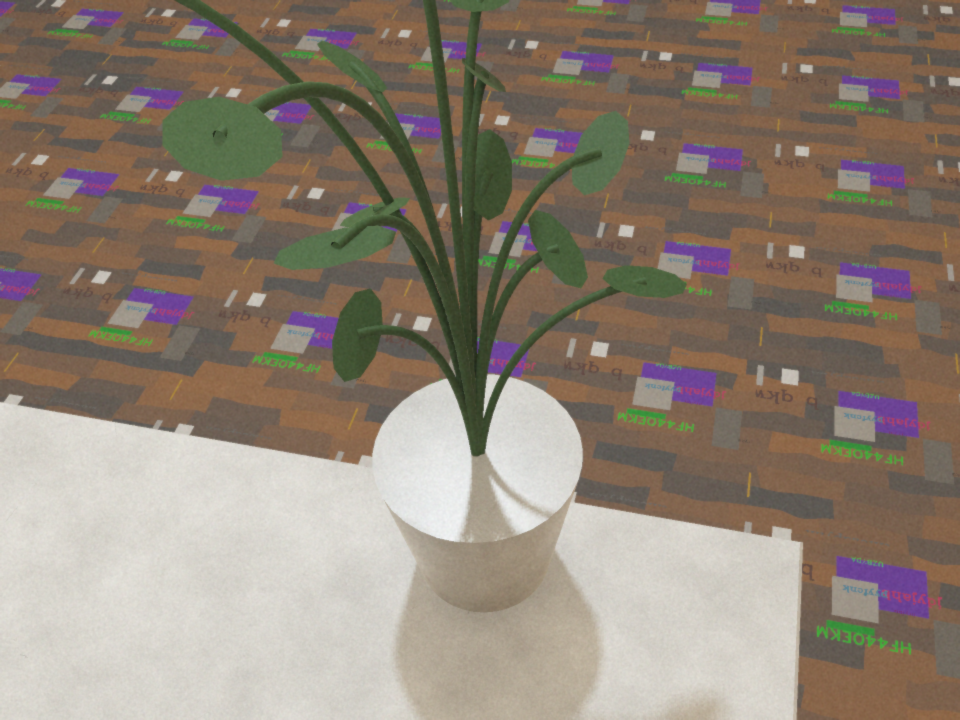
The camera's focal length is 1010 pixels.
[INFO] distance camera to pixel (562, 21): 2.65 m.
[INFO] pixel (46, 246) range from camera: 2.13 m.
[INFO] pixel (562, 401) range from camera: 1.78 m.
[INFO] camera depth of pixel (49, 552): 0.58 m.
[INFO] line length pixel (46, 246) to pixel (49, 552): 1.72 m.
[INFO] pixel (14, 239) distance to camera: 2.15 m.
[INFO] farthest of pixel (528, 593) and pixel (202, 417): Pixel (202, 417).
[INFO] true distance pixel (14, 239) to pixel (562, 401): 1.24 m.
